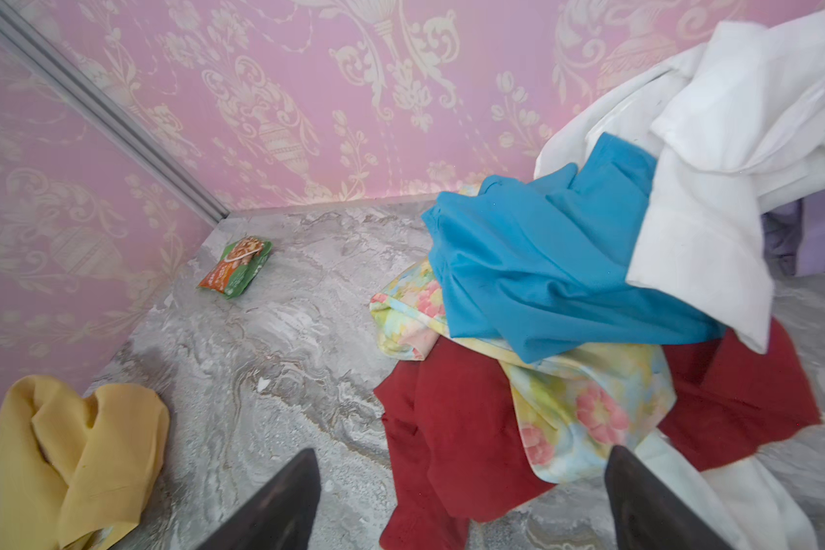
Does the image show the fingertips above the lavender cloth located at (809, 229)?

No.

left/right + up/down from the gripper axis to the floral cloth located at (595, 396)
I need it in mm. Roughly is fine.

Right 102 millimeters, down 94 millimeters.

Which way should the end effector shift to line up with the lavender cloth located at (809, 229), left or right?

Right.

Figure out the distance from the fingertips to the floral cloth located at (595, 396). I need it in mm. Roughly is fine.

182 millimeters.

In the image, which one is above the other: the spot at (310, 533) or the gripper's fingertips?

The gripper's fingertips.

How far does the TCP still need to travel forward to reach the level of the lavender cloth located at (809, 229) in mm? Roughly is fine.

205 millimeters.

